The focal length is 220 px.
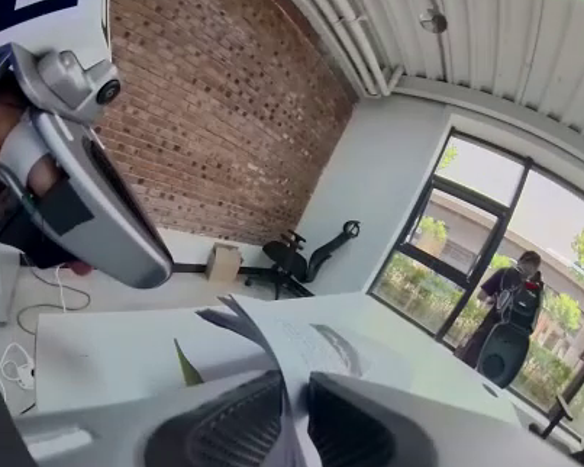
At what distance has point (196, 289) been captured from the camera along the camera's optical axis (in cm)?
178.0

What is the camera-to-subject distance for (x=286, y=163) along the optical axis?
7.478 feet

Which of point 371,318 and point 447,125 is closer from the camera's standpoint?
point 371,318

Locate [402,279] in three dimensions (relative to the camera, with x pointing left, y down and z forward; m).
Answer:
(-1.264, 0.499, 2.281)

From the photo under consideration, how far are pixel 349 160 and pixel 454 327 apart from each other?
2.246 metres

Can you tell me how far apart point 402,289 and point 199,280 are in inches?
85.83

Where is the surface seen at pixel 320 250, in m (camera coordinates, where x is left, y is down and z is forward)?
(-0.306, 0.173, 2.269)

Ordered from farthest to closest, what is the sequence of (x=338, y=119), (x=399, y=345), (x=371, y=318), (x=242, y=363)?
(x=338, y=119), (x=371, y=318), (x=399, y=345), (x=242, y=363)

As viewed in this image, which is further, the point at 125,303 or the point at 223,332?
the point at 125,303

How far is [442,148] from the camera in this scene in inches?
84.61

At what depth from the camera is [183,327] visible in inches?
8.49

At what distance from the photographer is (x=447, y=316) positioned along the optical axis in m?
1.899

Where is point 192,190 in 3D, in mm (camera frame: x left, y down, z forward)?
(809, -361, 1691)

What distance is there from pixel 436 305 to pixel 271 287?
6.141 feet

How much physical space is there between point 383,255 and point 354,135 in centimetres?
153.3

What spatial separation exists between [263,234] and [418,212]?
1.786 metres

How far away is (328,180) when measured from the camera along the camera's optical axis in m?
2.721

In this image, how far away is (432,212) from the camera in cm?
220.9

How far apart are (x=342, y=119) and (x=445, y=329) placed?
8.856 ft

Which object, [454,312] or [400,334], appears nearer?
[400,334]

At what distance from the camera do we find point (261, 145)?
1.973 m

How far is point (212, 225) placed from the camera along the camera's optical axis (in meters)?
1.971

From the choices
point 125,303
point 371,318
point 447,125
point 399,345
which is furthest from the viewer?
point 447,125
